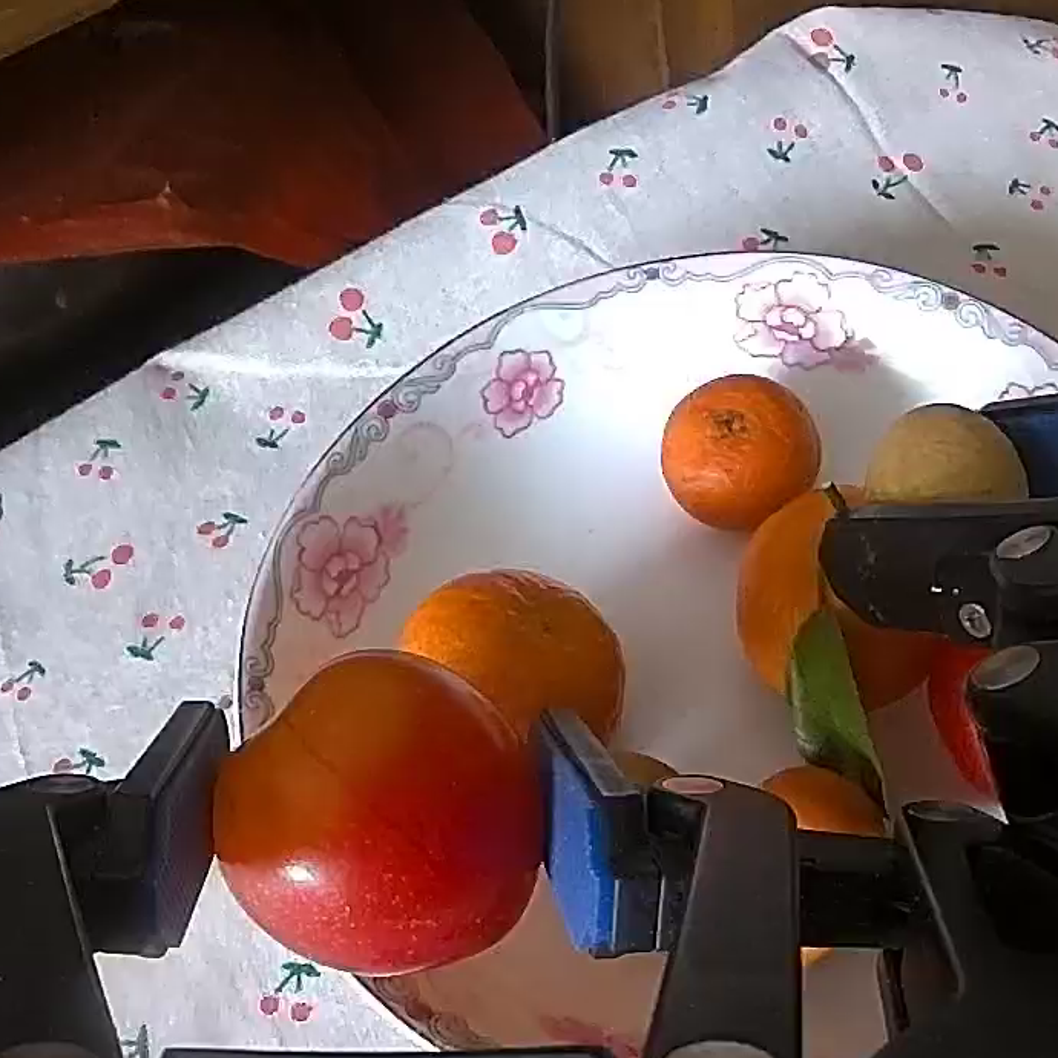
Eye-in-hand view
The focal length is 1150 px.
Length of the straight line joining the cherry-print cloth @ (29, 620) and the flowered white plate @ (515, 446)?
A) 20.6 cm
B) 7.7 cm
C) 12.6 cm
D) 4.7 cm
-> C
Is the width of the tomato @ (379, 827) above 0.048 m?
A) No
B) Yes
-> A
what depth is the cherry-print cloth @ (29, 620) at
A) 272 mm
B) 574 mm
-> A
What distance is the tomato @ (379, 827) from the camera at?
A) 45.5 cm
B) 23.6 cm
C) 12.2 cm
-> C
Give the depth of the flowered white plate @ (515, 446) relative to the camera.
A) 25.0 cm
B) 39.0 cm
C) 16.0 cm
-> A
